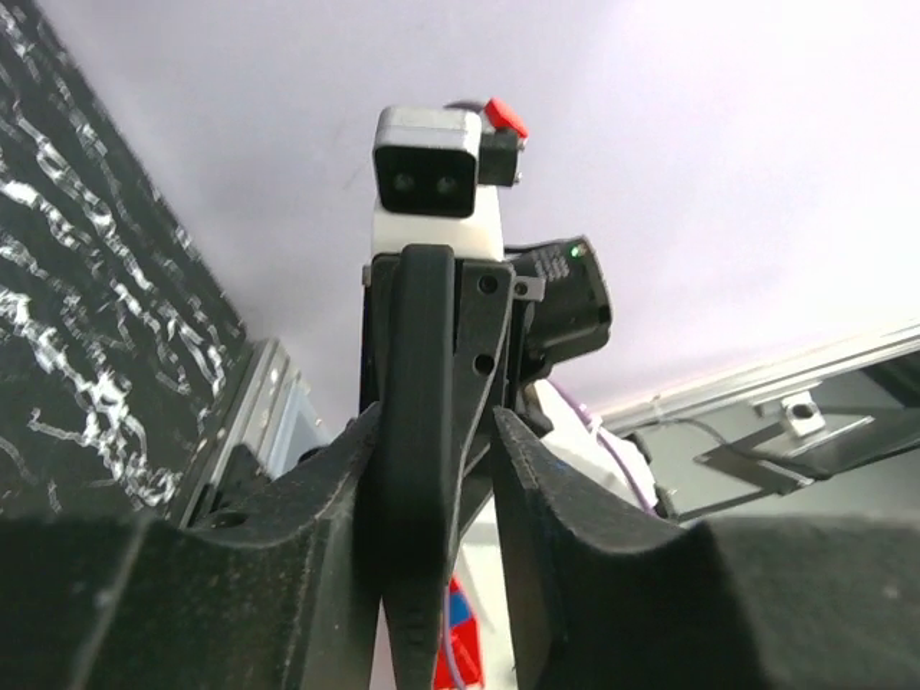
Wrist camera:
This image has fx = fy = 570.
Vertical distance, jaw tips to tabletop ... 0.273 m
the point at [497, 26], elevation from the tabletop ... 0.374 m
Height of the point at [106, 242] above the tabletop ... 0.000 m
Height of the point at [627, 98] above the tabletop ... 0.479 m
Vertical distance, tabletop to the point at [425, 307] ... 0.282 m
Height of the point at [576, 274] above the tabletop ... 0.340 m
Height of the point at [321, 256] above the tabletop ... 0.113 m
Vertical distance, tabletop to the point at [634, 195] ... 0.471 m
